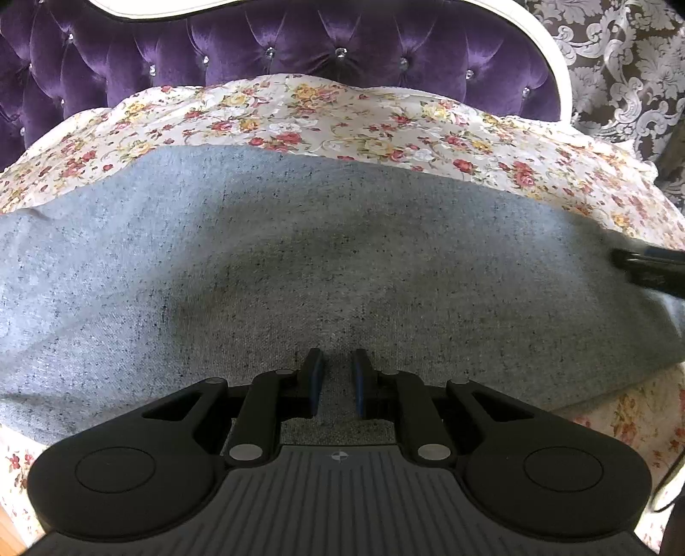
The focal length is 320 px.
Tell me if the point at (366, 51) is nearer to the camera than 90 cm. Yes or no?
yes
How far does the camera sit from the point at (541, 278)?
20.1 cm
closest to cam between the point at (153, 338) and the point at (478, 81)?
the point at (153, 338)
Need to know the nearer one: the point at (235, 76) or the point at (558, 297).
the point at (558, 297)
Tell me the distance from the viewpoint to the point at (301, 252).
19.7 cm
